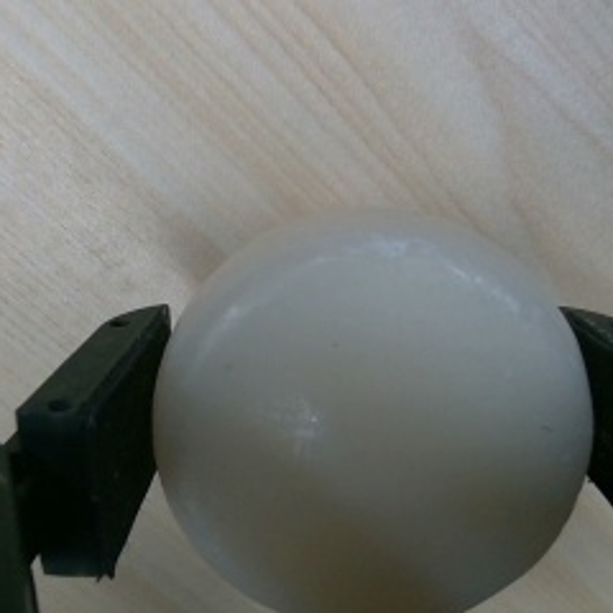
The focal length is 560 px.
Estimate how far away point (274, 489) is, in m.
0.080
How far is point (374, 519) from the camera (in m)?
0.080
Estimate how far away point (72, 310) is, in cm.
13.0
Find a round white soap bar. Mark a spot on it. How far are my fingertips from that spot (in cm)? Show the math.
Where the fingertips would meet: at (356, 348), depth ≈ 11.2 cm
Round white soap bar: at (371, 430), depth ≈ 7.7 cm
Ahead = object depth - fingertip depth = 7.7 - 11.2 = -3.5 cm
Right of the fingertips ≈ -0.1 cm
Down from the fingertips ≈ 0.9 cm
Straight-line distance = sqrt(ahead^2 + right^2 + down^2) = sqrt((-3.5)^2 + (-0.1)^2 + 0.9^2) = 3.6 cm
